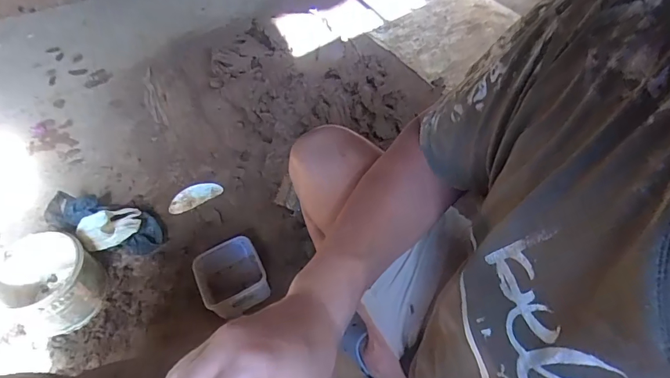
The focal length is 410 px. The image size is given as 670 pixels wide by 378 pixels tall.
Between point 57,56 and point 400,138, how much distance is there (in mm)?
1429

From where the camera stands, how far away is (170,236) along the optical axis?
961 mm

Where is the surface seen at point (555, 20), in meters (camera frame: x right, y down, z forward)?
(0.140, -0.107, 0.257)

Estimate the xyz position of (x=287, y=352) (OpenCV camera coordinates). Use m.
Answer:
(-0.033, 0.112, 0.280)

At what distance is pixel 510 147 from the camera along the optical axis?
0.29 metres

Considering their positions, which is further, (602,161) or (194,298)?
(194,298)

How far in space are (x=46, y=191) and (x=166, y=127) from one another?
0.35 metres

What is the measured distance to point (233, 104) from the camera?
1139 mm

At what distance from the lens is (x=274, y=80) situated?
1105 millimetres

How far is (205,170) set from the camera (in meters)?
1.09

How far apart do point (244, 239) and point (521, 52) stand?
0.71 metres

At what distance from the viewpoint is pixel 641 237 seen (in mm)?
187

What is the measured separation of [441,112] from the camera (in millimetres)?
389

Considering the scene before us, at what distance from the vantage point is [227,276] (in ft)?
2.94

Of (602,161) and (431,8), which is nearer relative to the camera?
(602,161)

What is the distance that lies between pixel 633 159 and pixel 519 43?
125 millimetres

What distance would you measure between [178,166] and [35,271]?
398 millimetres

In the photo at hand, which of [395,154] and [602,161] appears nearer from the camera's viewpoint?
[602,161]

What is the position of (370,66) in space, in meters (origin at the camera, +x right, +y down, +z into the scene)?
(0.094, -0.323, 1.070)

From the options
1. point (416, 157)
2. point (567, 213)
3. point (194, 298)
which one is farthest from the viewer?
point (194, 298)

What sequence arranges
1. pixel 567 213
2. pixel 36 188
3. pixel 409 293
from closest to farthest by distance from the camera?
pixel 567 213, pixel 409 293, pixel 36 188

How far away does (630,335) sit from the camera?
0.572 ft

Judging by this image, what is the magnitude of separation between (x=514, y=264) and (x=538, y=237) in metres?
0.03
